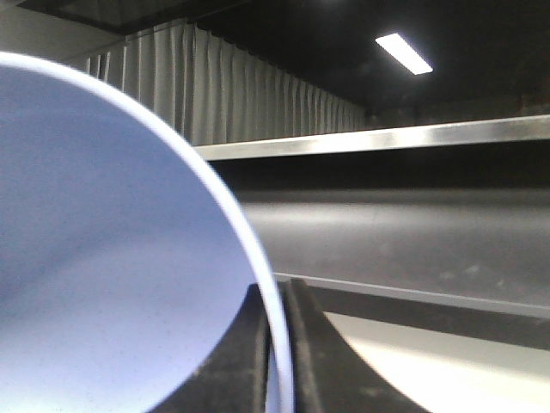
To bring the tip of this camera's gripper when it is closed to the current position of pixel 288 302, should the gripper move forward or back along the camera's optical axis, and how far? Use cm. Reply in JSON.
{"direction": "back", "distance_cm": 1.8}

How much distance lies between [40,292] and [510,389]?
0.317 m

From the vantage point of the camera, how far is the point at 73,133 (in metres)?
0.132

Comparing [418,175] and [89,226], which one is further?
[418,175]

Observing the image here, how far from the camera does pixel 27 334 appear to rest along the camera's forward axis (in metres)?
0.155

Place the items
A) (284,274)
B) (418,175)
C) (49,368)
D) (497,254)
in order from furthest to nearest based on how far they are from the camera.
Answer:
(284,274) → (418,175) → (497,254) → (49,368)

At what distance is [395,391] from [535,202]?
0.284 meters

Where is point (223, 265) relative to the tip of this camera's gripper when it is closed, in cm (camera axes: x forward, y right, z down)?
(2.2, -1.9, -0.9)

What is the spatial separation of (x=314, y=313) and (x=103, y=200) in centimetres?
9.2

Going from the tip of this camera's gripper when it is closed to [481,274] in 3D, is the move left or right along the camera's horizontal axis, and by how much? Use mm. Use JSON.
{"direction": "right", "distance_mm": 142}

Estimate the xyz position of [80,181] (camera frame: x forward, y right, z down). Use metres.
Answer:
(0.145, -0.068, -0.006)

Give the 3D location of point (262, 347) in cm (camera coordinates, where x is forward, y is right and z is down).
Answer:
(8.1, -0.3, 2.9)

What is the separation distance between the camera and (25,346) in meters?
0.154

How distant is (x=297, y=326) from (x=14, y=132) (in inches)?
4.19

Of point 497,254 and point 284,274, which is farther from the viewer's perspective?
point 284,274

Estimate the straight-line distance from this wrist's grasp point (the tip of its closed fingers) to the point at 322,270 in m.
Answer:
0.242

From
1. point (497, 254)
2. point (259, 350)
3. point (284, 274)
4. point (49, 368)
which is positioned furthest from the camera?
point (284, 274)

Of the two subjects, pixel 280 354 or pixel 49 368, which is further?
pixel 49 368

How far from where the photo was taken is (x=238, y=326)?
3.47 inches

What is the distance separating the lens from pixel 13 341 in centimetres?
15.4

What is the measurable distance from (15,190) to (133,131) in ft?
0.170

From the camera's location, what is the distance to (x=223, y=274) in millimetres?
140

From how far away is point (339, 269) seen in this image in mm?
348

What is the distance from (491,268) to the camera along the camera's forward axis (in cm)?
29.6

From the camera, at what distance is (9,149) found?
0.441 feet

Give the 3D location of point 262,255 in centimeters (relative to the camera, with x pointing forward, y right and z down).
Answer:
(9.9, -0.4, 1.4)
